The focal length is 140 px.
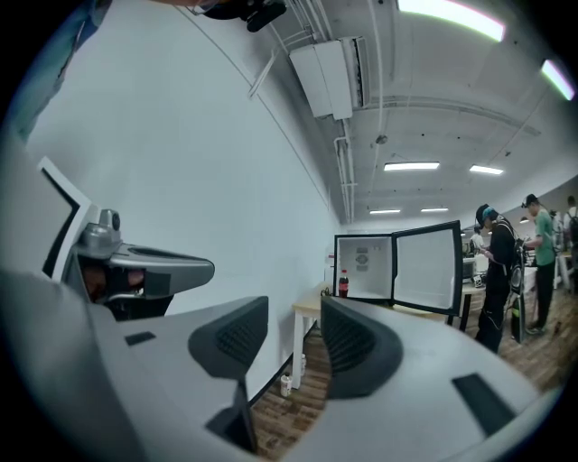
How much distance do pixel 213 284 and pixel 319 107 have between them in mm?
2088

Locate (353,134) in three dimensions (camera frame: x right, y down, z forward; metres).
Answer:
(1.216, -1.835, 2.202)

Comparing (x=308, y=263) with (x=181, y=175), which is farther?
(x=308, y=263)

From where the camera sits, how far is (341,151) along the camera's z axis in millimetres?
2111

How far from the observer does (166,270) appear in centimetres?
8.4

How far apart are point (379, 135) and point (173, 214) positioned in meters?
2.811

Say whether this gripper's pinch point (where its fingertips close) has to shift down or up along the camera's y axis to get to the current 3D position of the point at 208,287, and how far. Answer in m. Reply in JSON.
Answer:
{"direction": "down", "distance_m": 0.195}

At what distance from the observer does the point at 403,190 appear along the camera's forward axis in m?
3.384

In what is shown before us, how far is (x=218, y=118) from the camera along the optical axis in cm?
53.0

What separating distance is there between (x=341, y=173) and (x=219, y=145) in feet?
8.920

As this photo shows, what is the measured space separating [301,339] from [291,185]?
1.289 meters

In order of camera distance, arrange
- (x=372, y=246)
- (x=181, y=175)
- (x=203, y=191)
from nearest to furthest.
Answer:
(x=181, y=175) → (x=203, y=191) → (x=372, y=246)

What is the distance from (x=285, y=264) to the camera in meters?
1.145

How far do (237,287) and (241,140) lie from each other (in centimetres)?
83.1

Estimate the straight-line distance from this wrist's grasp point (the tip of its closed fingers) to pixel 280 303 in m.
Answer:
1.075

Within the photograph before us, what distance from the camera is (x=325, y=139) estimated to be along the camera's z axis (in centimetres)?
230.6

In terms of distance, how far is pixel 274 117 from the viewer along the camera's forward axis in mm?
990

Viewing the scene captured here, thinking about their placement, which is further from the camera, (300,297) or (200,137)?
(300,297)

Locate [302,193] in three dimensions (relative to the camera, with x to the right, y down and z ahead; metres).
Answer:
(0.129, -0.412, 1.537)

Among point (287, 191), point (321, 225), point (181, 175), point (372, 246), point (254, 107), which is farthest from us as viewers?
point (321, 225)

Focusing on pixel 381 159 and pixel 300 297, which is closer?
pixel 300 297

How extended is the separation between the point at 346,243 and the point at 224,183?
1014 mm

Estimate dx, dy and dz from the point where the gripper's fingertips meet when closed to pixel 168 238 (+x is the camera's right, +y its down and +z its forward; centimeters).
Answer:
(-41.7, -2.0, 27.2)

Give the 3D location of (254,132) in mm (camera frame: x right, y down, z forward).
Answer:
(-248, -658, 793)

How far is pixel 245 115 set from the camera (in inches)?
27.58

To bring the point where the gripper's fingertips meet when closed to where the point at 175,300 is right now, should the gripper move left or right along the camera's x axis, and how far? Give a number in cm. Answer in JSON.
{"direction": "left", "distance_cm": 40.9}

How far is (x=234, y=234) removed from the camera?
26.21 inches
